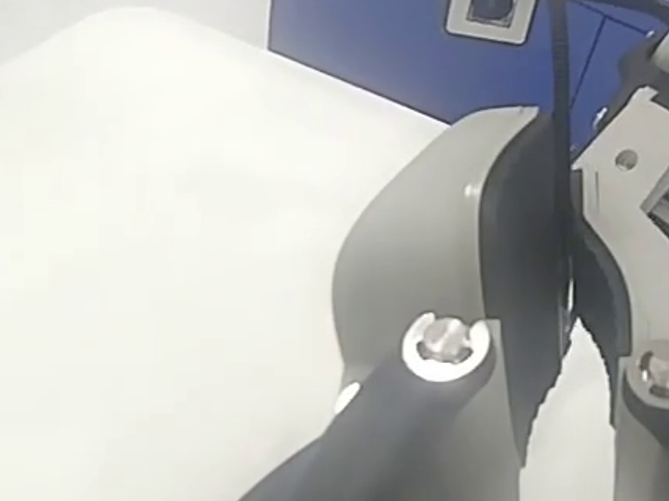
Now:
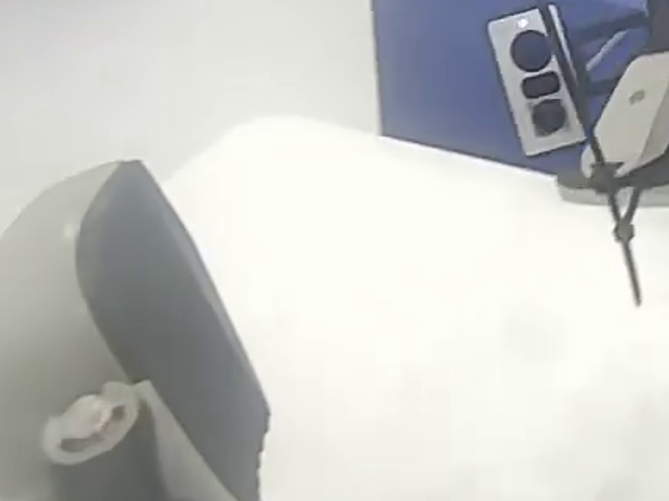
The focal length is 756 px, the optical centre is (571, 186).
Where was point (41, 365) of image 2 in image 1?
moved
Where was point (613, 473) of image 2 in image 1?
hidden
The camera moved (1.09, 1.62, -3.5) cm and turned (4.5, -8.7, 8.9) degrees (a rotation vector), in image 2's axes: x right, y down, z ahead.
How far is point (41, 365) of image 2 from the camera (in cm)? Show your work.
In image 1: it moved, so can't triangulate
Depth ≈ 8.0 cm
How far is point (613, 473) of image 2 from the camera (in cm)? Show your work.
In image 1: hidden, so can't triangulate
Depth ≈ 44.5 cm
